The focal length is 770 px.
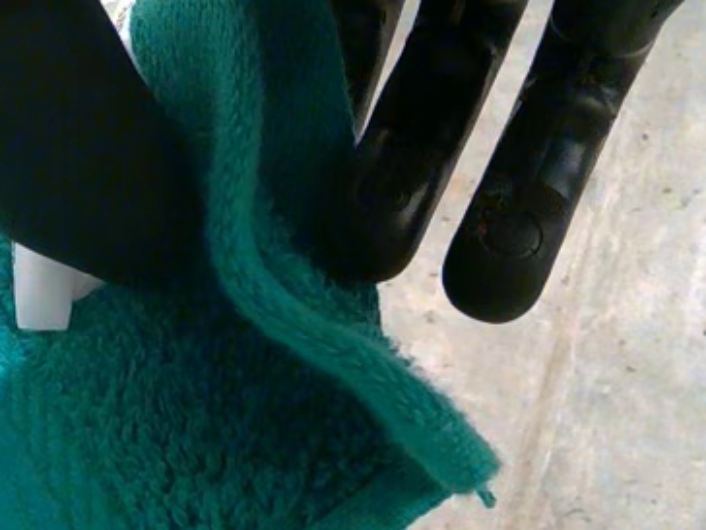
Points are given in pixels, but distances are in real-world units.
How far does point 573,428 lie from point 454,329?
158 millimetres

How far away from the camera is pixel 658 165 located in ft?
2.82

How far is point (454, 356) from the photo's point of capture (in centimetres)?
81.0

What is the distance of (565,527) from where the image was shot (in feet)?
2.26

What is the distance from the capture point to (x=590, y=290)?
0.81m

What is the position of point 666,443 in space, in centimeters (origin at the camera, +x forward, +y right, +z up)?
(70.3, 27.4, -15.8)

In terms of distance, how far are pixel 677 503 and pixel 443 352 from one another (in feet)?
0.84

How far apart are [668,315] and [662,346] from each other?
0.03m

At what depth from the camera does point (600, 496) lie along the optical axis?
2.281 feet

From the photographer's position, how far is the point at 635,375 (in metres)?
0.74

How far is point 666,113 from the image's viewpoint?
2.923 ft

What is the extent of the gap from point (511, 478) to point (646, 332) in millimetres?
191

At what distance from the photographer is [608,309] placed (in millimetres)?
790

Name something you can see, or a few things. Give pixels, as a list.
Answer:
- white label [41,288]

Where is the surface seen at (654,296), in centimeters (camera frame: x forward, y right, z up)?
(78.3, 29.1, -3.1)
